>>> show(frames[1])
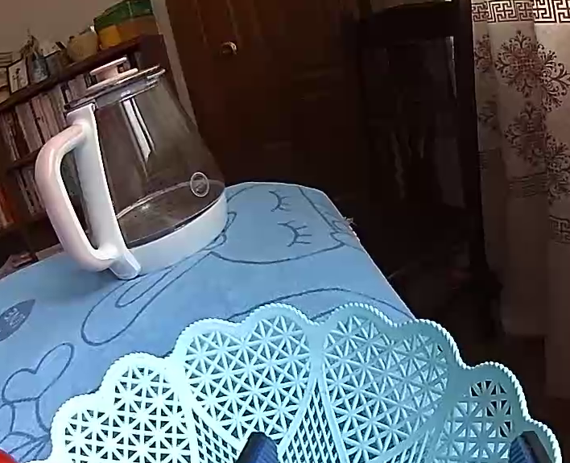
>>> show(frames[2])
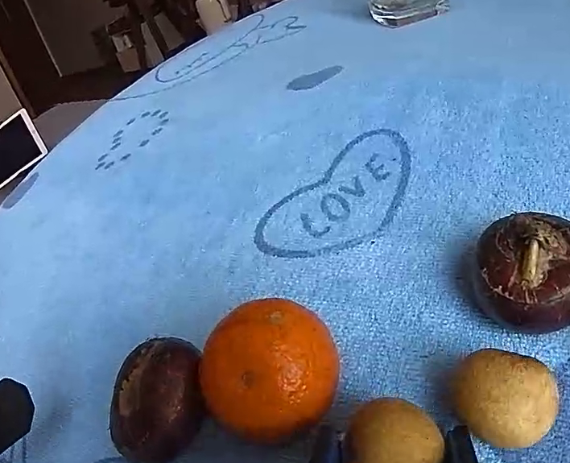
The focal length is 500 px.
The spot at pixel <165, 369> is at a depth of 14 cm.
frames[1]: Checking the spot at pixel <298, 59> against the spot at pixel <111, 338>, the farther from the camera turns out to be the spot at pixel <298, 59>.
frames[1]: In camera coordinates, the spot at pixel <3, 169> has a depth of 196 cm.
